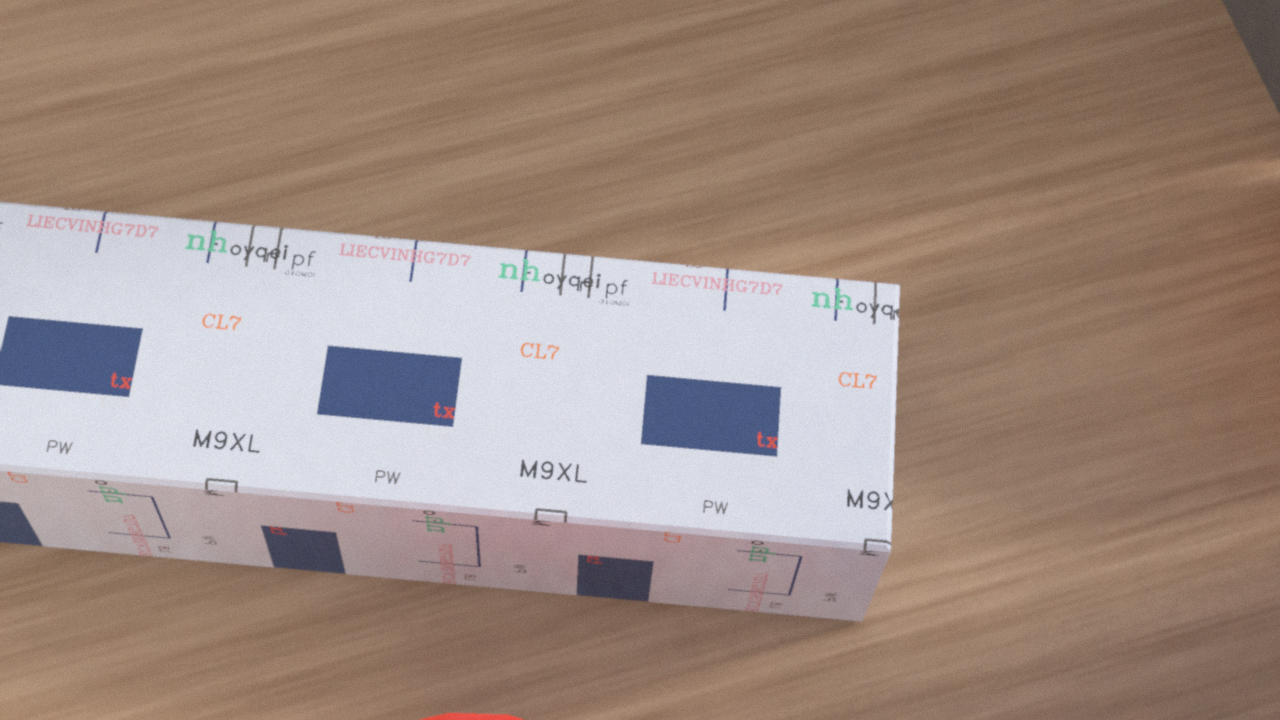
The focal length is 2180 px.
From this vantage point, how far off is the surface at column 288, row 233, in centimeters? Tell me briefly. Depth: 35.4 cm.
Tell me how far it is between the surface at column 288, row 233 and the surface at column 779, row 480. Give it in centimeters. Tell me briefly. Around 9.0 cm.
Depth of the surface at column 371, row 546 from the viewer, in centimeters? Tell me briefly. About 35.2 cm.
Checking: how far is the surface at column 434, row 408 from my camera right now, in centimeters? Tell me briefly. It's roughly 34.2 cm from the lens.
